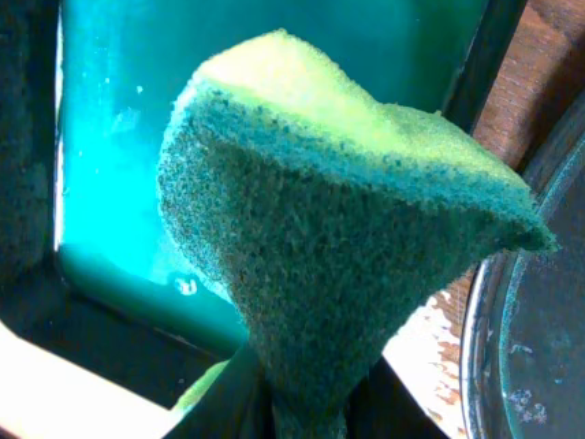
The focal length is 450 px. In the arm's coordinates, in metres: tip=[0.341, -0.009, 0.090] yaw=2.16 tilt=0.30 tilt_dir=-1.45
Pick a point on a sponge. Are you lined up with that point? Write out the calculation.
Sponge: at (334, 220)
Going straight down, the gripper lands at: (304, 349)
Error right in the picture ≈ 0.009 m
Error up in the picture ≈ 0.039 m
Picture right, in the arm's axes = (cos(yaw), sin(yaw)) = (cos(2.16), sin(2.16)) = (-0.556, 0.831)
Picture up, in the arm's axes = (-sin(yaw), cos(yaw)) = (-0.831, -0.556)
Move = error right × picture right + error up × picture up = 0.009 × (-0.556, 0.831) + 0.039 × (-0.831, -0.556) = (-0.037, -0.014) m
Goal = tip + move = (0.341, -0.009) + (-0.037, -0.014) = (0.304, -0.023) m
Distance to move = √((-0.037)² + (-0.014)²) = 0.040 m
Lined up (within 0.02 m)? 0.040 ≥ 0.02, so no
